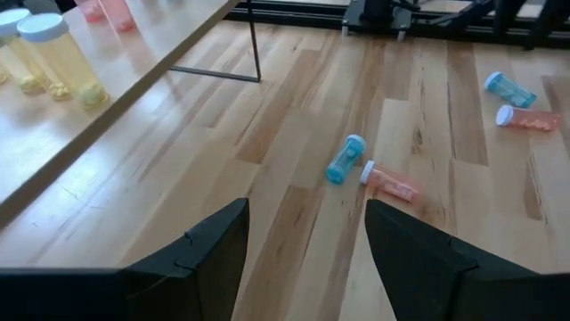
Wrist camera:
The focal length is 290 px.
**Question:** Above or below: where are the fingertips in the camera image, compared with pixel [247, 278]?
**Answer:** Above

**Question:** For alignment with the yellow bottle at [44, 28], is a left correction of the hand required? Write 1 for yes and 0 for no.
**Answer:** 1

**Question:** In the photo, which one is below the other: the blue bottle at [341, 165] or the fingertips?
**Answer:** The fingertips

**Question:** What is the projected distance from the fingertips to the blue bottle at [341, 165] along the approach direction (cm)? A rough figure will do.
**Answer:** 22 centimeters

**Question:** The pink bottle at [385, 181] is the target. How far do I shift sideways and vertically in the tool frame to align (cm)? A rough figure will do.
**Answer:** Right by 10 centimeters, then down by 7 centimeters

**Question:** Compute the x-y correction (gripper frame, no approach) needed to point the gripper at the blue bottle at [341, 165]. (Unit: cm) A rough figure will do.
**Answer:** Right by 5 centimeters, then down by 6 centimeters

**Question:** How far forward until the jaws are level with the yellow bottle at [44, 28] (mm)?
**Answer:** 100 millimeters

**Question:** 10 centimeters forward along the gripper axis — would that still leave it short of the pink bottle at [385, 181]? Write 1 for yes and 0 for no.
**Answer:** 1

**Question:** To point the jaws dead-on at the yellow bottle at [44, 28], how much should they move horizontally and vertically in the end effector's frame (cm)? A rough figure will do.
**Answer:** Left by 16 centimeters, then up by 7 centimeters

